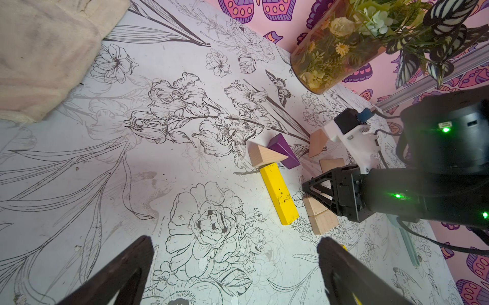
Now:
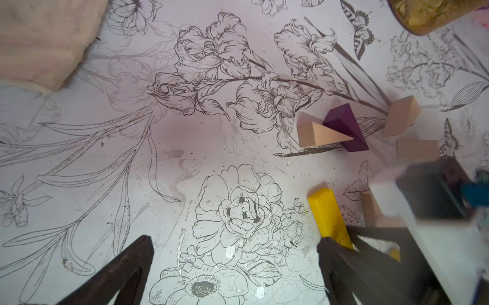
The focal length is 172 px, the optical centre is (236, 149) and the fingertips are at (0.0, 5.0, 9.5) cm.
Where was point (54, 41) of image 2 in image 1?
[41, 82]
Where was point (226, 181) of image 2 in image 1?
[195, 196]
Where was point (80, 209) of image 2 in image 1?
[45, 234]
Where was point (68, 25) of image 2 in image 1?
[58, 72]
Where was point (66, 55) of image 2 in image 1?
[53, 93]
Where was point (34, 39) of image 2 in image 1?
[21, 80]
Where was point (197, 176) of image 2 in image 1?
[169, 194]
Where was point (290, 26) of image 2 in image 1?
[234, 84]
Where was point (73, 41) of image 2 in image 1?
[61, 83]
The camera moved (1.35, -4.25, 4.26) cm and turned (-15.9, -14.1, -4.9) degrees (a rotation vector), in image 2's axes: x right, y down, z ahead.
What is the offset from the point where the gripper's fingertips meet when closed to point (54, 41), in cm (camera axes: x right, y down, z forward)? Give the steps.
In image 1: (41, 82)
Lens distortion: small
Corrected for the turn = (41, 82) rotated by (15.9, 14.1, 4.9) degrees = (105, 27)
Parallax in x = 105 - 54 = 51 px
Pixels from centre = 105 - 236 = -131 px
Depth = (focal length · move right - pixels from centre · move ahead) / parallax = (172 · 1.35 - (-131) · 4.26) / 51 = (232.2 - (-558.06)) / 51 = 790.26 / 51 = 15.5 cm
Right of the camera ≈ -16.5 cm
Down from the camera ≈ -9.2 cm
From the fingertips = (right, down, depth) - fingertips = (-16.5, -9.2, 15.5) - (0.0, 5.0, 9.5) = (-16.5, -14.2, 6.0) cm
If I closed now, would that point be between the fingertips? no
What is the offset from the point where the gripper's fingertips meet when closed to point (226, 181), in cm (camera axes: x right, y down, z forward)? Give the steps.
In image 1: (195, 196)
Lens distortion: small
Corrected for the turn = (195, 196) rotated by (15.9, 14.1, 4.9) degrees = (237, 145)
Parallax in y = 145 - 181 = -36 px
Pixels from centre = 145 - 149 = -4 px
Depth = (focal length · move down - pixels from centre · move ahead) / parallax = (172 · (-4.25) - (-4) · 4.26) / (-36) = (-731 - (-17.04)) / (-36) = -713.96 / (-36) = 19.8 cm
Right of the camera ≈ -1.1 cm
Down from the camera ≈ 3.4 cm
From the fingertips = (right, down, depth) - fingertips = (-1.1, 3.4, 19.8) - (0.0, 5.0, 9.5) = (-1.1, -1.6, 10.3) cm
If I closed now, would that point be between the fingertips? no
